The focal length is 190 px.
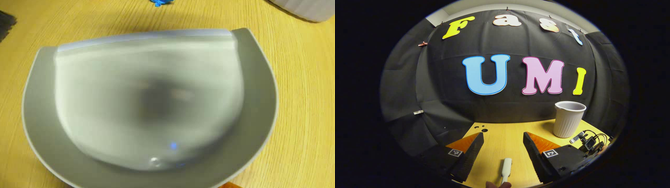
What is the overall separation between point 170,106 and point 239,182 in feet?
0.32

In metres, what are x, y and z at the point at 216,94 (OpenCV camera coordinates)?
(0.043, 0.001, 0.159)

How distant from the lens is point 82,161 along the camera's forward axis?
129 mm

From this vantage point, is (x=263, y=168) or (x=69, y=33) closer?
(x=263, y=168)

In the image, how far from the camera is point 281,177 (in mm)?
138

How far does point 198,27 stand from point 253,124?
13.4cm

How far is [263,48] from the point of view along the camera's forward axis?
0.627 feet

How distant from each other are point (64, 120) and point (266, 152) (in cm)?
19.1

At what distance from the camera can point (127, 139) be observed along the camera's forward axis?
0.15 m

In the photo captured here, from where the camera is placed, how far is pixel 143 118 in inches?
6.04

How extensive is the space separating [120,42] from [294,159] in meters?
0.21

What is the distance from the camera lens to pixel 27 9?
21.8 centimetres

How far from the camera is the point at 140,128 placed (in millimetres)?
151

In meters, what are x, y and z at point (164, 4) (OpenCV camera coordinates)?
(-0.003, -0.129, 0.212)

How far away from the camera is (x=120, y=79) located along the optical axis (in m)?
0.16

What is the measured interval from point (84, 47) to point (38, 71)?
0.05m

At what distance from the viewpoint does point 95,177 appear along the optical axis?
11.5 cm

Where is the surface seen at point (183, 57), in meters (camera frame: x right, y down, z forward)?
(0.015, -0.038, 0.167)

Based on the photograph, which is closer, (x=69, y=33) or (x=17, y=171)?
(x=17, y=171)

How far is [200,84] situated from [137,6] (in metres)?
0.14

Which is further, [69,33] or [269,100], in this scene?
[69,33]
